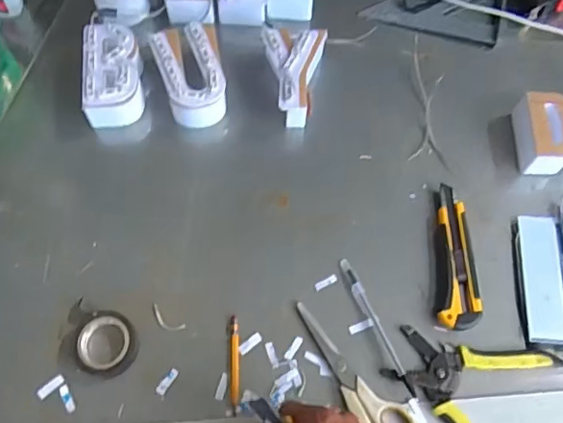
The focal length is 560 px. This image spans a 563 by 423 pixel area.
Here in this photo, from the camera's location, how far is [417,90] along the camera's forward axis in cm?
66.6

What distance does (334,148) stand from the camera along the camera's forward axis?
2.125 feet

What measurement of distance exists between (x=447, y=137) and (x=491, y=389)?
278 millimetres

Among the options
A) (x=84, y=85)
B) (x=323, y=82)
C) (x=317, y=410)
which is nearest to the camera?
(x=317, y=410)

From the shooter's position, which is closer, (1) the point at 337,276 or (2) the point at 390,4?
(1) the point at 337,276

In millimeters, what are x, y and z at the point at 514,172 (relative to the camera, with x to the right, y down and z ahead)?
(266, -44, 636)

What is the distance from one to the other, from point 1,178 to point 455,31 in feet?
1.867

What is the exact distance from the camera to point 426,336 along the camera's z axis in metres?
0.553

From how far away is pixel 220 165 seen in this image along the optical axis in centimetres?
63.7

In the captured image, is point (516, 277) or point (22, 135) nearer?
point (516, 277)

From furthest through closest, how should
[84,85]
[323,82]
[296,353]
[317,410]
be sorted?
[323,82]
[84,85]
[296,353]
[317,410]

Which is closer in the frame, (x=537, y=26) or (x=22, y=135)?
(x=22, y=135)

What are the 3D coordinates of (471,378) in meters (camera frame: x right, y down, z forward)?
(0.182, 0.160, 0.534)

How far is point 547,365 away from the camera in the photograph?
542mm

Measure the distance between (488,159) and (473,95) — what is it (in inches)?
3.50

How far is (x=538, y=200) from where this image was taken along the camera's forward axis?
621 millimetres

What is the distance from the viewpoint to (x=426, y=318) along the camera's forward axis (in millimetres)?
561

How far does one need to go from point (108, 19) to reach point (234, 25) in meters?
0.154

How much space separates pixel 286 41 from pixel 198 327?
0.334 meters

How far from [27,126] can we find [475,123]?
1.714ft

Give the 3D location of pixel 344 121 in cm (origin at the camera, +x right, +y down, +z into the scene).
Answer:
(7.5, -10.6, 65.9)

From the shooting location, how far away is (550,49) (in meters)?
0.724

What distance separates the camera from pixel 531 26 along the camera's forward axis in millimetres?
720
